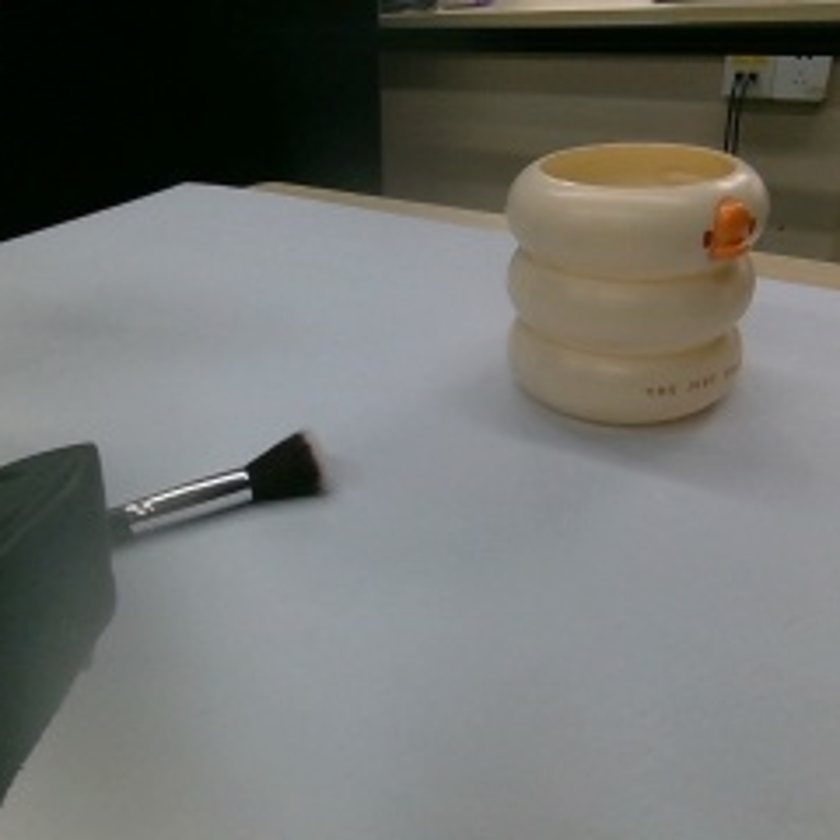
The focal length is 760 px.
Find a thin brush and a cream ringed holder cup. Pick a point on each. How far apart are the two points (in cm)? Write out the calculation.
Thin brush: at (278, 477), depth ~ 29.0 cm
Cream ringed holder cup: at (638, 218), depth ~ 27.3 cm
Difference across the image ~ 16.3 cm
Depth difference = 29.0 - 27.3 = 1.7 cm
Distance = sqrt(difference across the image**2 + depth difference**2) = sqrt(16.3**2 + 1.7**2) = 16.4 cm
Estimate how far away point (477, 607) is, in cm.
23.9
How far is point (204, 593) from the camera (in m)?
0.252
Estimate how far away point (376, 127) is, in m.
1.507
